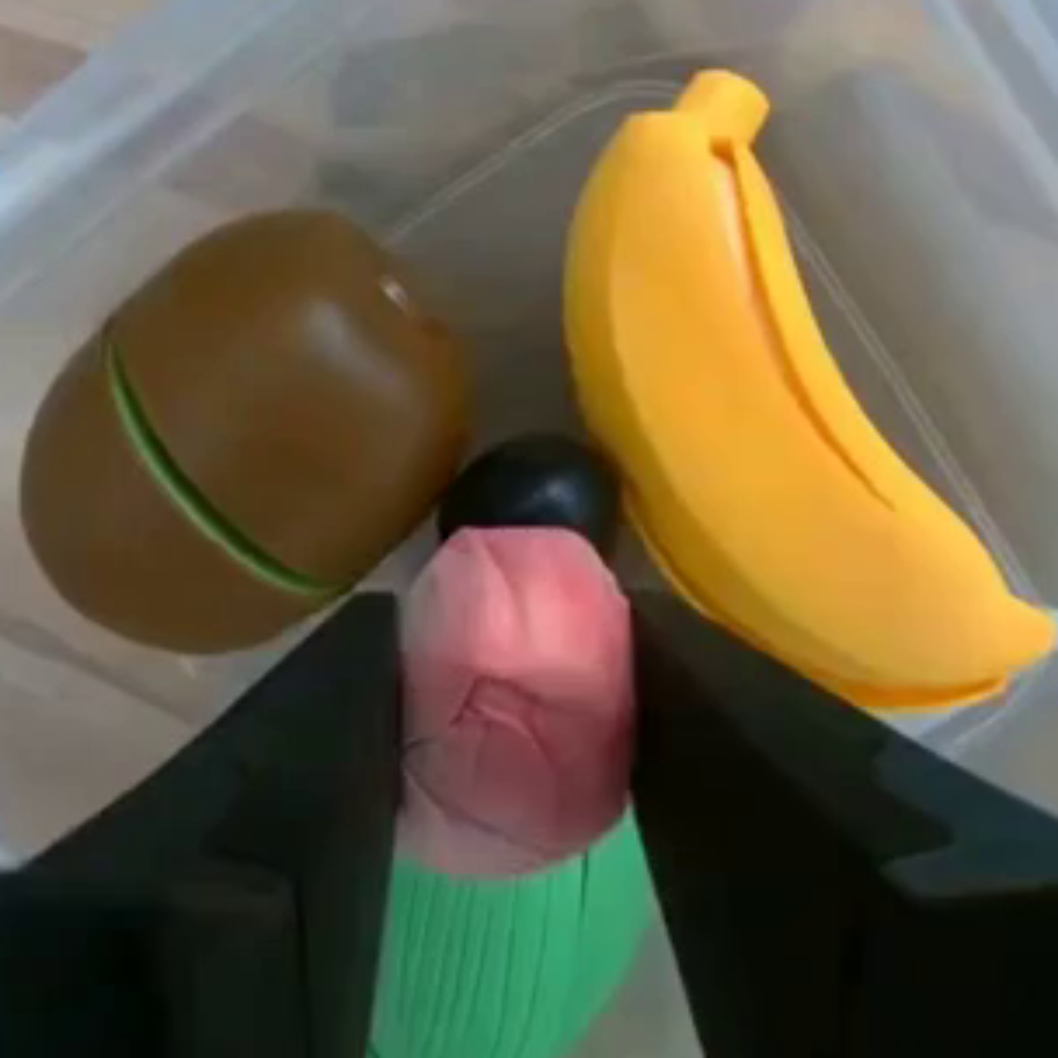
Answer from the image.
Query: i wonder if the brown kiwi-like ball near 241,457 is wider than 0.04 m
(a) Yes
(b) No
Result: (a) Yes
Query: Please tell me the depth of the yellow banana as seen from the camera.
(a) 0.085 m
(b) 0.148 m
Result: (b) 0.148 m
Query: Guess how far the brown kiwi-like ball near 241,457 is from the lens.
(a) 0.144 m
(b) 0.228 m
Result: (a) 0.144 m
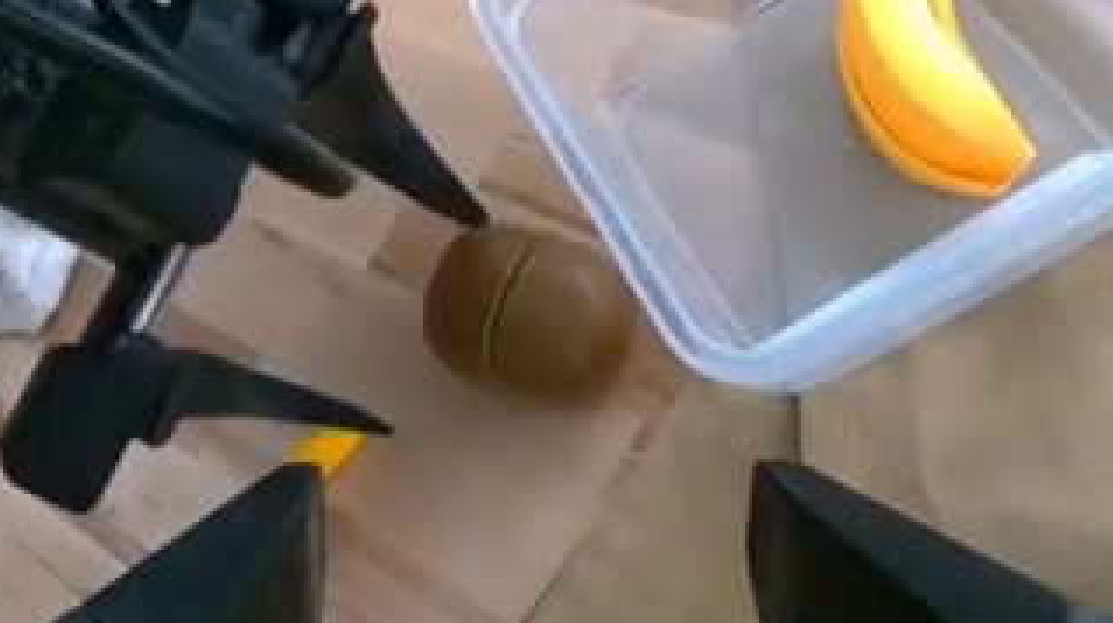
Query: Please tell me the depth of the brown kiwi-like ball as seen from the camera.
(a) 2.432 m
(b) 0.342 m
(c) 1.265 m
(d) 0.658 m
Result: (b) 0.342 m
Query: Guess how far the banana near 932,113 is from the lens.
(a) 0.325 m
(b) 0.608 m
Result: (a) 0.325 m
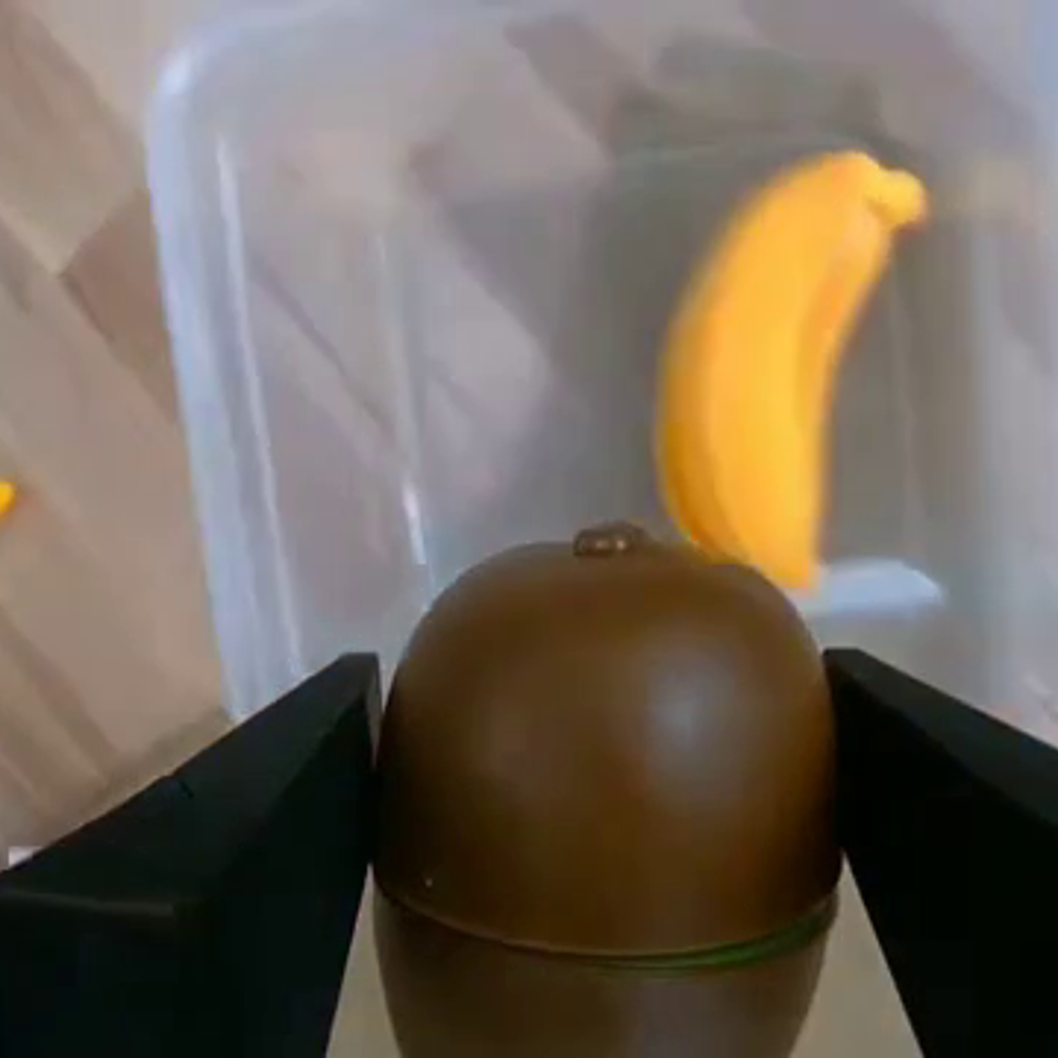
Query: Please tell me the depth of the yellow banana near 786,277 as seen from the camera.
(a) 0.431 m
(b) 0.198 m
(c) 0.938 m
Result: (b) 0.198 m
Query: Guess how far the brown egg-shaped kiwi near 609,730 is from the lens.
(a) 0.117 m
(b) 0.081 m
(c) 0.167 m
Result: (b) 0.081 m
